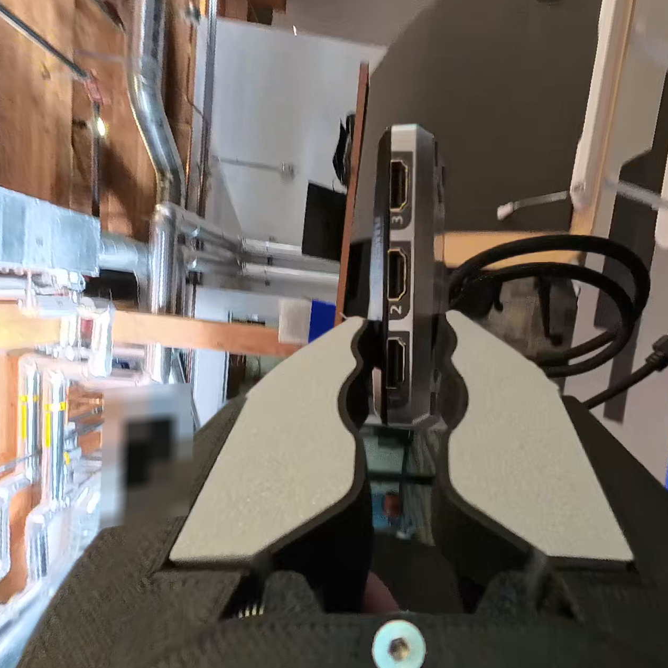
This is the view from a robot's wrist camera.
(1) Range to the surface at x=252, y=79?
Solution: 4.77 m.
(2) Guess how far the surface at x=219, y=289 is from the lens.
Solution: 4.31 m.
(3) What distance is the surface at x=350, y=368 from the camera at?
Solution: 0.10 m.
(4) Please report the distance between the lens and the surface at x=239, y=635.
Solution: 0.05 m.
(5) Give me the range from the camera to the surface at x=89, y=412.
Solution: 3.76 m.
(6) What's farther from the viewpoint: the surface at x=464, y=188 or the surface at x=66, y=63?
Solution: The surface at x=66, y=63.
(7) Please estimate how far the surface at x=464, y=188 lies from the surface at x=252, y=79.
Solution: 5.00 m.
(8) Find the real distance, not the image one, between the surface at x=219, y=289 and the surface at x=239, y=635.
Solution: 4.40 m.
